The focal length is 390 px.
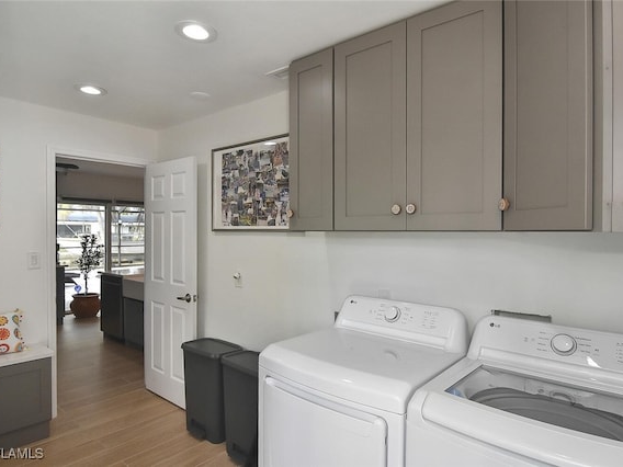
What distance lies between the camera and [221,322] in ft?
9.95

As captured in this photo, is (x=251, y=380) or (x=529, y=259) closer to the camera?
(x=529, y=259)

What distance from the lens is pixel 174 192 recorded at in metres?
3.21

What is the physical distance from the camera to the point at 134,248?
7.49 m

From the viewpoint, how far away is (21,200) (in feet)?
9.32

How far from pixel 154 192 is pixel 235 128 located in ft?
3.46

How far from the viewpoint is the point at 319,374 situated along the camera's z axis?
56.6 inches

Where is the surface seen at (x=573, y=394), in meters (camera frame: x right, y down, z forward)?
(0.90, 0.55, 1.30)

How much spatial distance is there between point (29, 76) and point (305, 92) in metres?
1.69

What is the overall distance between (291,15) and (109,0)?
724mm

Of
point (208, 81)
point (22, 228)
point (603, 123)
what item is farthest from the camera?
point (22, 228)

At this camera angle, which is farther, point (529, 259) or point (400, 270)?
point (400, 270)

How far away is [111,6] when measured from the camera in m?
1.59

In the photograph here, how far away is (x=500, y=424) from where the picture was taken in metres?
1.05

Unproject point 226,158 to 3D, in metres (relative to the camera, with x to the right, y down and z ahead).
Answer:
(-0.65, -0.57, 2.96)

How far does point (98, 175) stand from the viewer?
674cm

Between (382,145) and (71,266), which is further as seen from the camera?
(71,266)

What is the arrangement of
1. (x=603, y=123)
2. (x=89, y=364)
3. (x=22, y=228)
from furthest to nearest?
(x=89, y=364)
(x=22, y=228)
(x=603, y=123)

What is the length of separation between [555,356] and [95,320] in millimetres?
6667

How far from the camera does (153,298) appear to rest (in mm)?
3429

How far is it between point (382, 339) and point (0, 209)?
108 inches

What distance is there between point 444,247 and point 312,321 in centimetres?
98

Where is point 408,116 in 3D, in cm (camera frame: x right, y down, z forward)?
(41, -49, 162)
